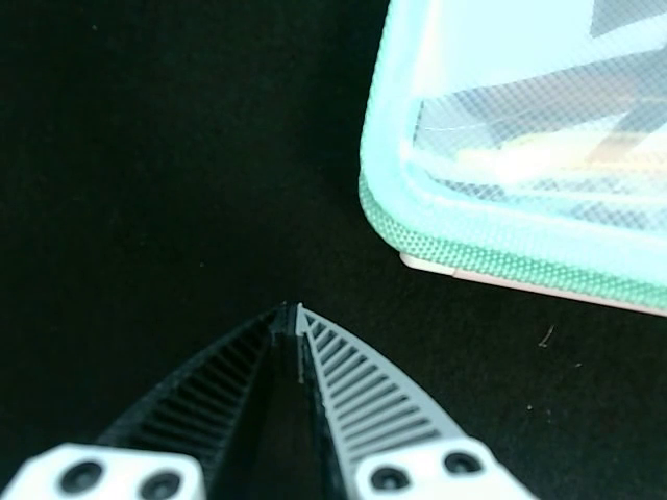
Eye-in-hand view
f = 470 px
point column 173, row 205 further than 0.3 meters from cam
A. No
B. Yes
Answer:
A. No
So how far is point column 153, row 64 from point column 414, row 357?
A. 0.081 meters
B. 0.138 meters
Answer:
B. 0.138 meters
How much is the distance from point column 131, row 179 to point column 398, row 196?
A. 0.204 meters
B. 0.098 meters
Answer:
B. 0.098 meters
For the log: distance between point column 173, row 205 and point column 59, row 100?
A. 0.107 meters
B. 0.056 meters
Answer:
B. 0.056 meters
